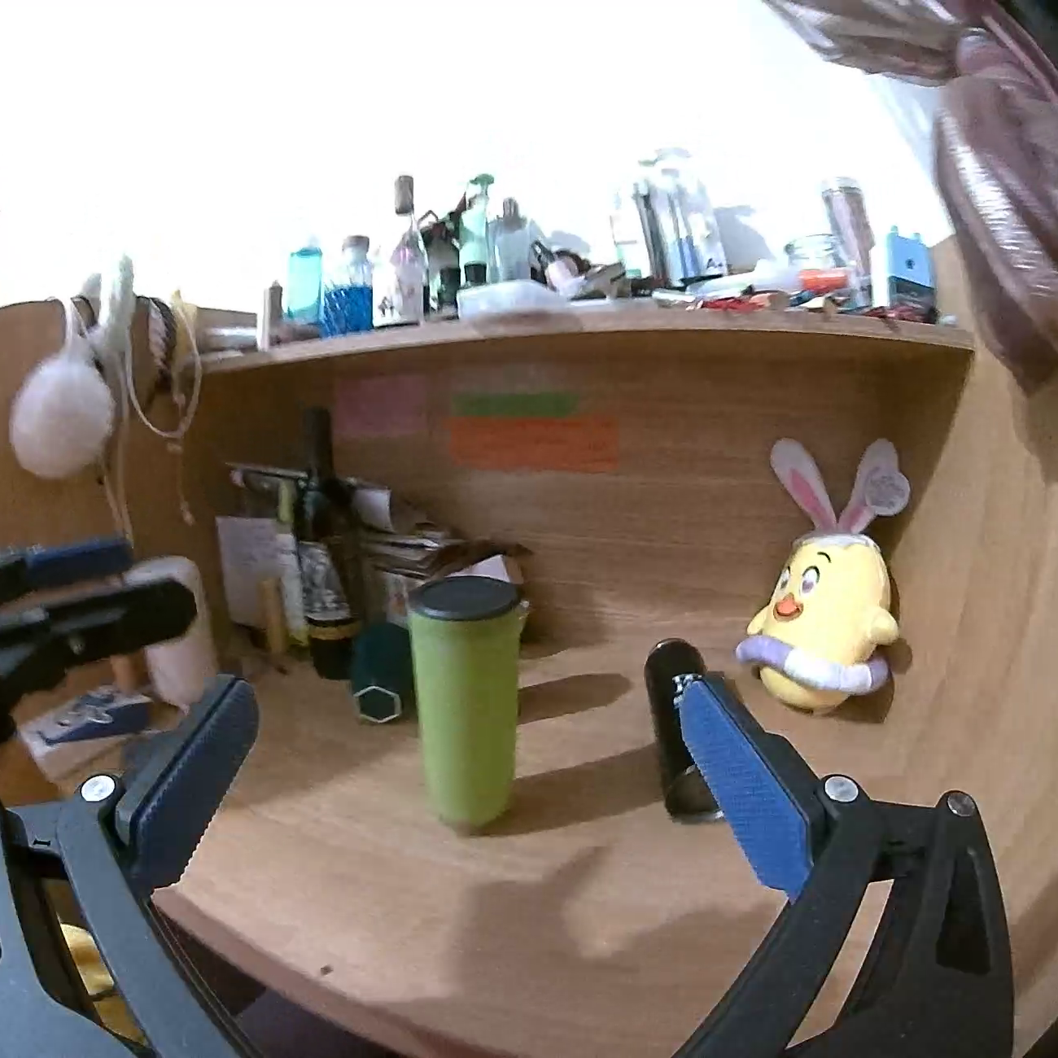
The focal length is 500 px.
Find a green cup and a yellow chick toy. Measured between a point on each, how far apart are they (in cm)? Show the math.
Green cup: pixel (465, 626), depth ≈ 26.2 cm
Yellow chick toy: pixel (813, 640), depth ≈ 36.5 cm
Offset across the image ≈ 31.4 cm
Depth offset = 36.5 - 26.2 = 10.3 cm
Straight-line distance = √(offset across the image² + depth offset²) = √(31.4² + 10.3²) = 33.0 cm
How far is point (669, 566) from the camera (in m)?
0.559
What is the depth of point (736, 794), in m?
0.077
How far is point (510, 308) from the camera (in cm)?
32.5
